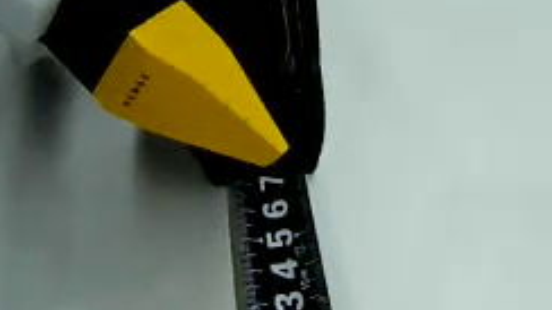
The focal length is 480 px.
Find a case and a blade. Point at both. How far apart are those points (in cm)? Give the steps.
Case: pixel (256, 3), depth ≈ 12.8 cm
Blade: pixel (281, 272), depth ≈ 13.2 cm
Difference across the image ≈ 7.6 cm
Depth difference = 13.2 - 12.8 = 0.4 cm
Total distance = sqrt(difference across the image^2 + depth difference^2) = sqrt(7.6^2 + 0.4^2) = 7.6 cm
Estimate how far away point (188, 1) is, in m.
0.127
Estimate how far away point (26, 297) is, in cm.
14.0
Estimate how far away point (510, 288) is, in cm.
13.6
